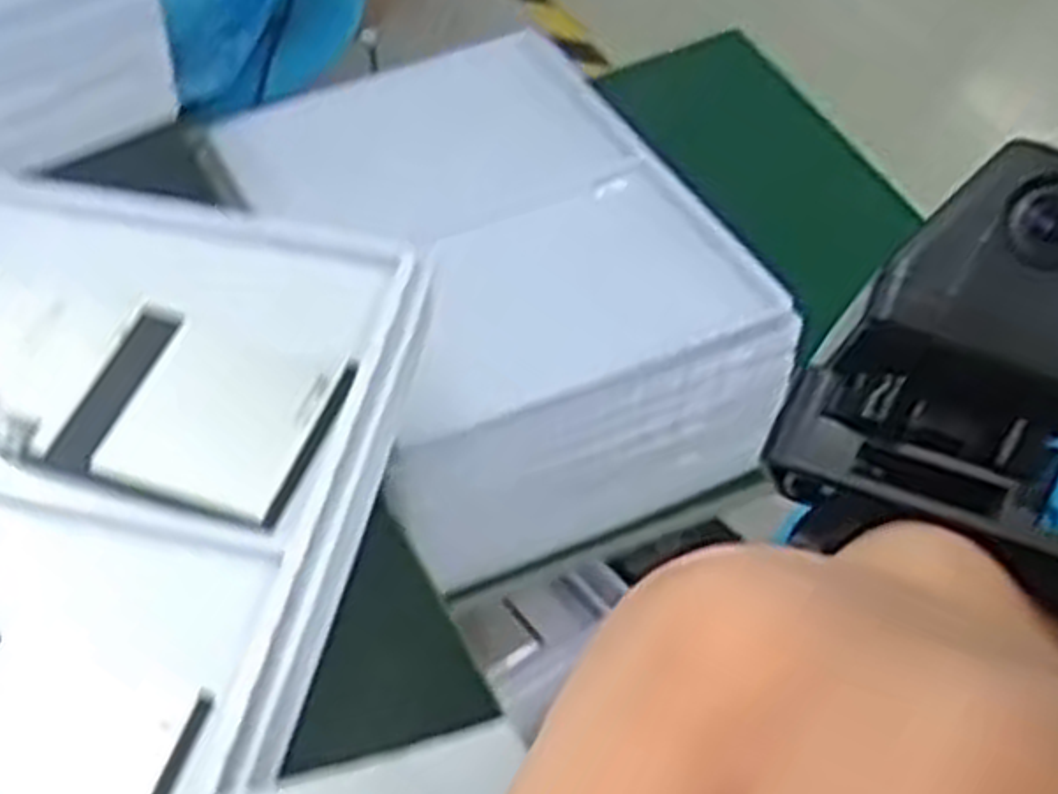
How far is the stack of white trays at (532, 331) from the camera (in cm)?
82.5
